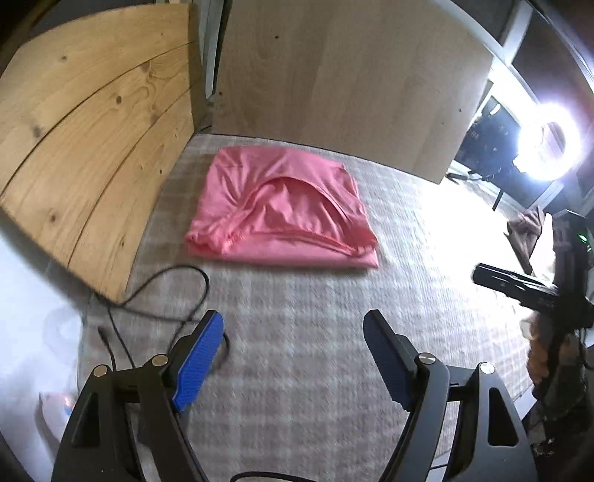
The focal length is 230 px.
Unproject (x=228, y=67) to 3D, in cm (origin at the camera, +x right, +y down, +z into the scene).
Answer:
(-10.7, -29.7, 27.0)

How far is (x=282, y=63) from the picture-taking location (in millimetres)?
277

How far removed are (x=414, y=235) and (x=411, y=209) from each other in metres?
0.066

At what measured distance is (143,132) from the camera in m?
0.207

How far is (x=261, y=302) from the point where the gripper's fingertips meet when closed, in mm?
115

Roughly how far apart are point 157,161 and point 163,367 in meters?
0.290

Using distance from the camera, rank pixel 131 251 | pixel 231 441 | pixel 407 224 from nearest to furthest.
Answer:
1. pixel 231 441
2. pixel 131 251
3. pixel 407 224

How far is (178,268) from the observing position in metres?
0.233

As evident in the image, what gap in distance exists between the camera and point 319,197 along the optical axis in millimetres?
298

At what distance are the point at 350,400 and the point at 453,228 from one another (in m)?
0.404

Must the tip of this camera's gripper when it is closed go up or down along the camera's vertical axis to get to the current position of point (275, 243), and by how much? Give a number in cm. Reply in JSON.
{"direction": "up", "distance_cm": 4.2}

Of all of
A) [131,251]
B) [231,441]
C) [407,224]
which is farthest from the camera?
[407,224]

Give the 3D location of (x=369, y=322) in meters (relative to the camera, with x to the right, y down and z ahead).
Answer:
(0.035, 0.034, 0.100)

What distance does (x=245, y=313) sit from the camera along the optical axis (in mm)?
228

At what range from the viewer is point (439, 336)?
0.261 meters

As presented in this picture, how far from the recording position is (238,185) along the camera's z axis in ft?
0.943

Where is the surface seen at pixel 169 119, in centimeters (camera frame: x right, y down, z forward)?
(-18.5, -19.4, 26.1)

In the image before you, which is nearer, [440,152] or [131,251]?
[131,251]

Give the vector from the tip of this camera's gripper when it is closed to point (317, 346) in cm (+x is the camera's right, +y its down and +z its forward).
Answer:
(2.5, 6.8, 9.5)

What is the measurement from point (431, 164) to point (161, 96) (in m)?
0.548

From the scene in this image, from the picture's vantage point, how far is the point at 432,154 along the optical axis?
0.414 meters

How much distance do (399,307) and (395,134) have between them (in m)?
0.334

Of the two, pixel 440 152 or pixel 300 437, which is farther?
pixel 440 152

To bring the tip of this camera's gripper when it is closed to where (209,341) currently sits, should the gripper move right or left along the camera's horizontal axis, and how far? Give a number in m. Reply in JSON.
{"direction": "left", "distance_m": 0.037}

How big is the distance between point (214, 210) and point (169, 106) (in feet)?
0.615

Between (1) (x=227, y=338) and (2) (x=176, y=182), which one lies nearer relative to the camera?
(1) (x=227, y=338)

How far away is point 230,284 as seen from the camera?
240 mm
